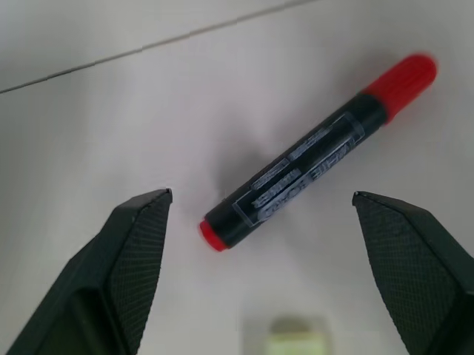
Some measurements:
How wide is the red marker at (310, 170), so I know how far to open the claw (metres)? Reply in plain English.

For the red marker at (310, 170), the width is 0.017 m.

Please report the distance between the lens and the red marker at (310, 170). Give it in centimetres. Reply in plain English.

The camera sees the red marker at (310, 170) at a depth of 11.9 cm.

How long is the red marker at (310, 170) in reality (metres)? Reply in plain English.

Along its longest axis, the red marker at (310, 170) measures 0.121 m.

